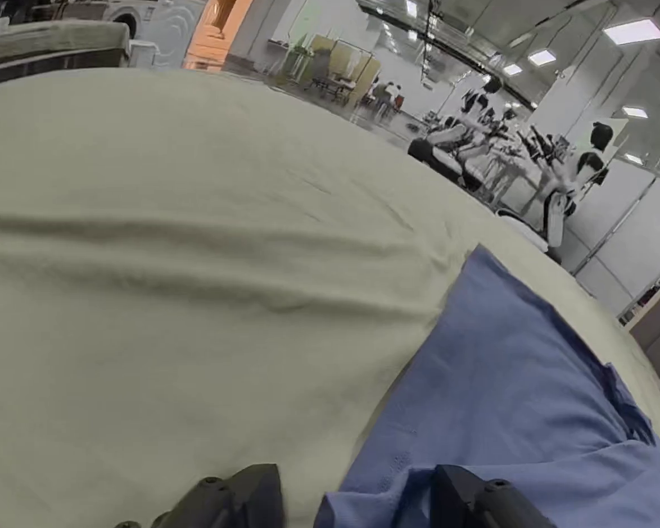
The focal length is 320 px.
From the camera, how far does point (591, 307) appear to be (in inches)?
28.95

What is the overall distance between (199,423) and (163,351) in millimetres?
37

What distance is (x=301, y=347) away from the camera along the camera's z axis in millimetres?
163

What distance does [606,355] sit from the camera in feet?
1.465

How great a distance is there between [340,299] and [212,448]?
123 mm

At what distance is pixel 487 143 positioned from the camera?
4.427 metres

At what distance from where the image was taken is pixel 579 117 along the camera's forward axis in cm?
438.1

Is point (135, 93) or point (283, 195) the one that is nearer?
point (283, 195)

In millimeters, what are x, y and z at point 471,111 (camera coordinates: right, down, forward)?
(1585, -1868, 3298)

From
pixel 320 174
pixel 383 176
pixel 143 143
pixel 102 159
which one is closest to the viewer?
pixel 102 159

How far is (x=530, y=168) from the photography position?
3.258 metres

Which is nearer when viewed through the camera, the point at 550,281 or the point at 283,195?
the point at 283,195

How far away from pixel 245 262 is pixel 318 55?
7411mm

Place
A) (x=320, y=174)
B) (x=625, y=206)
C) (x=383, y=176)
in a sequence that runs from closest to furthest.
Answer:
(x=320, y=174) → (x=383, y=176) → (x=625, y=206)

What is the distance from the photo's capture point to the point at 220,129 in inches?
15.51

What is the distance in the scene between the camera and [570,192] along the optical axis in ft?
6.693

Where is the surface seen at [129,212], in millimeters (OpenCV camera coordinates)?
(-131, -40, 185)

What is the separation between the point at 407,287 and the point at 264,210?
0.434 feet

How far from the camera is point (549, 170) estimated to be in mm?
2134

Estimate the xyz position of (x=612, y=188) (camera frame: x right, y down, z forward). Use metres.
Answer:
(3.361, -1.146, 2.851)

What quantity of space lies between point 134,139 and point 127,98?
7.96 inches

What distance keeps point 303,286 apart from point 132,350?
107 mm

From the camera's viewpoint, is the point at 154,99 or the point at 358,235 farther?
the point at 154,99
